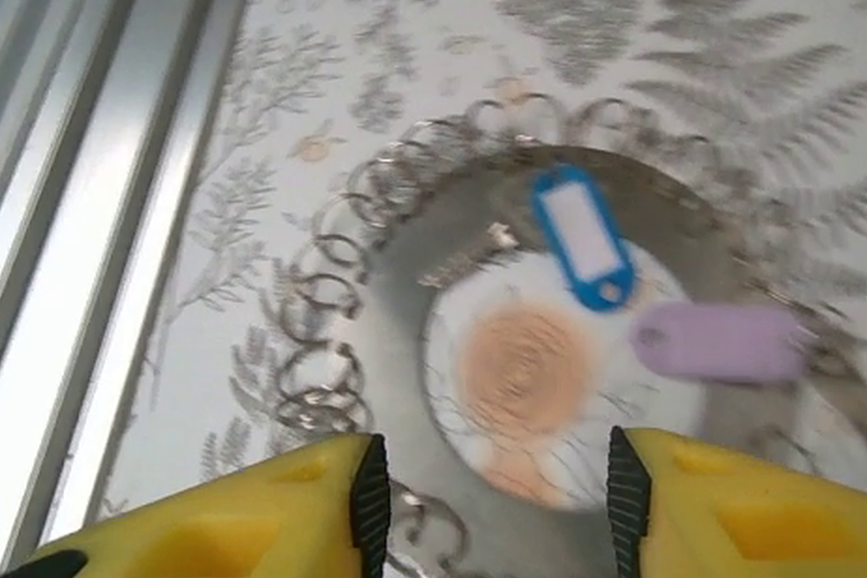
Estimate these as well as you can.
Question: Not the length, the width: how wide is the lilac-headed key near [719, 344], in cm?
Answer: Approx. 2.3 centimetres

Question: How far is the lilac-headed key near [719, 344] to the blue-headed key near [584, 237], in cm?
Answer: Approx. 5.3 centimetres

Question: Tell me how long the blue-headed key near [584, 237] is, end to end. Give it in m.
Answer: Approx. 0.051 metres

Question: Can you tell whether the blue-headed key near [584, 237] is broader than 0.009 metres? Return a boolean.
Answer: True

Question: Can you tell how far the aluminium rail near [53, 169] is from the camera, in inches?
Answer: Approx. 9.6 inches

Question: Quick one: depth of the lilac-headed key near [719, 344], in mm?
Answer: Approx. 224 millimetres

